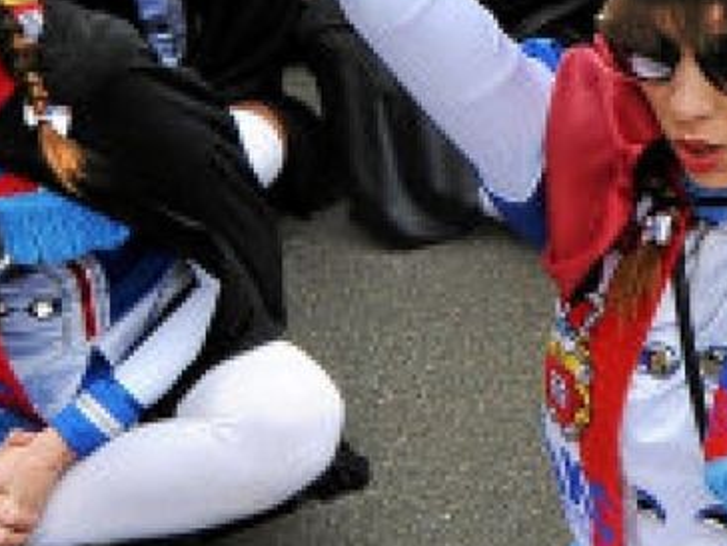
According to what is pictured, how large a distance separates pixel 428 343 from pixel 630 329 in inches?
78.9

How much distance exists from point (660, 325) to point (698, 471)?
0.16 meters

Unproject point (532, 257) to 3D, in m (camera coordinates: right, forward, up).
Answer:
(0.35, 4.49, 0.03)

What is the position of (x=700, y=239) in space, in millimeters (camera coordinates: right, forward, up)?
(342, 2158, 34)

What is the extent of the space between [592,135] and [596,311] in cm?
19

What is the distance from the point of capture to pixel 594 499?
2284 millimetres

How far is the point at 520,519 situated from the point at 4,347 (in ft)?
2.89

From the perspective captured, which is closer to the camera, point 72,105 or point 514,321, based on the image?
point 72,105

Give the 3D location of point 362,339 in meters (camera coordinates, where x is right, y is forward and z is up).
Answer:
(0.00, 4.23, -0.13)

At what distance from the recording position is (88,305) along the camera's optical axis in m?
3.30

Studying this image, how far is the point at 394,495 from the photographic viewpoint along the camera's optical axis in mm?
3666

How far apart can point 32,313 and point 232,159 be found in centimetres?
37

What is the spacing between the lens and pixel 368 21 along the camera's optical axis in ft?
7.05

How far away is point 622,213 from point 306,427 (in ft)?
4.02

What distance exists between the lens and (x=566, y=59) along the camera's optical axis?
2.27 metres

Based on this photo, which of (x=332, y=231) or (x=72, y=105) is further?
(x=332, y=231)

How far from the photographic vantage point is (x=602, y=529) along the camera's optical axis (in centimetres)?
229

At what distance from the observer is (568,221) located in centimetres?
222

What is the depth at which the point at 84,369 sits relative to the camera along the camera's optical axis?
336 cm

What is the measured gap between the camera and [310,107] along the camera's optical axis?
5163mm
